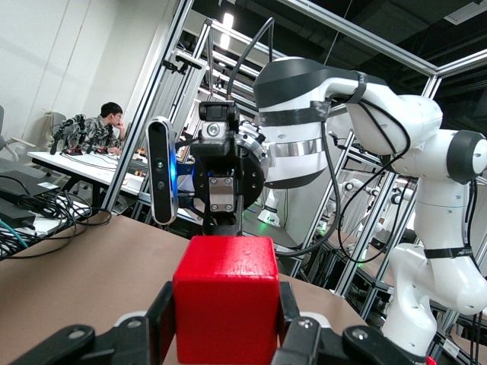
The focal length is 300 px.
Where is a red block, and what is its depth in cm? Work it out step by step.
Location: (225, 281)
Edges: (174, 300), (278, 300)
Size in pixels = 278 - 174 = 104 px
Real size: about 4.8 cm
Depth = focal length * real size / size in pixels = 300 * 4.8 / 104 = 13.8 cm
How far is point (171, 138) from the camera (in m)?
0.303
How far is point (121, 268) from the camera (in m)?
0.910
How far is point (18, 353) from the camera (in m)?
0.496
